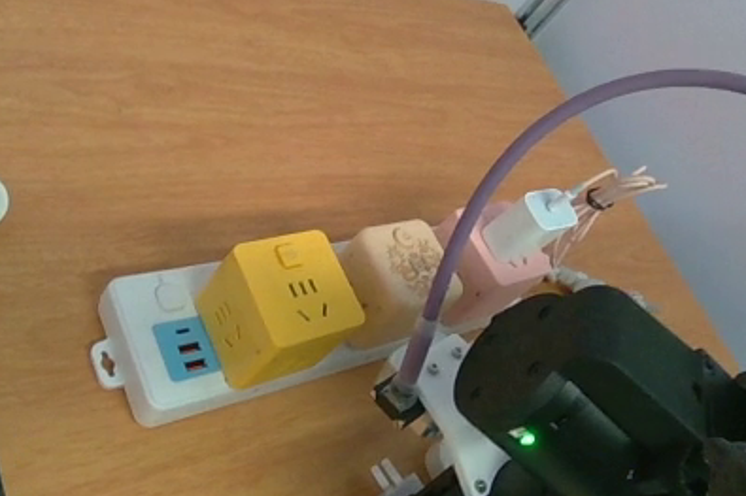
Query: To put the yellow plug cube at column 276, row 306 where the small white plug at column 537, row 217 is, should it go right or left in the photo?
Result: Right.
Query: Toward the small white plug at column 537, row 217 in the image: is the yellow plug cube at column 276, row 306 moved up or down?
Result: Up.
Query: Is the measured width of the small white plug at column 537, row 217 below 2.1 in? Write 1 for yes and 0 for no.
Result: 1
